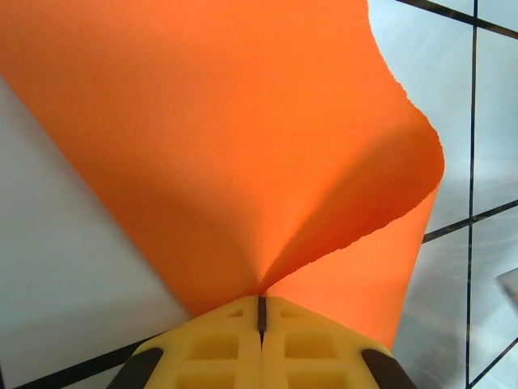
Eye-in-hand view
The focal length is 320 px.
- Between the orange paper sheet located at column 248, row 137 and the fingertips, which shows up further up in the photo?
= the orange paper sheet located at column 248, row 137
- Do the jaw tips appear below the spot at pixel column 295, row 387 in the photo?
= no
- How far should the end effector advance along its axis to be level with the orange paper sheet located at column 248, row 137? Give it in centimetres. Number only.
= 1.7
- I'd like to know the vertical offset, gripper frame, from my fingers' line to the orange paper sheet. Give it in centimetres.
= up 4.8
